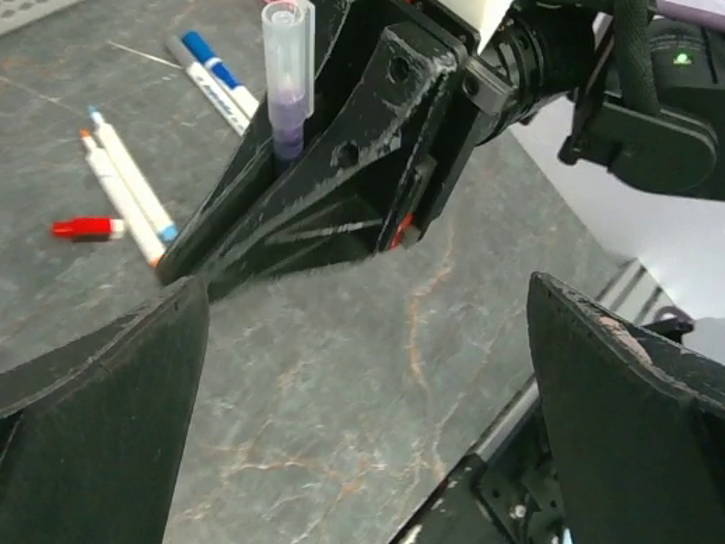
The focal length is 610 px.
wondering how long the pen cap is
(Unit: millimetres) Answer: 37mm.
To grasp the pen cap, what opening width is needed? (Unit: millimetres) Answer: 14mm.
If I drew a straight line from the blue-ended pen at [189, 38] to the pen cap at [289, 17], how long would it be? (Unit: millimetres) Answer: 363mm.
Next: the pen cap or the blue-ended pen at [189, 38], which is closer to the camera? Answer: The pen cap.
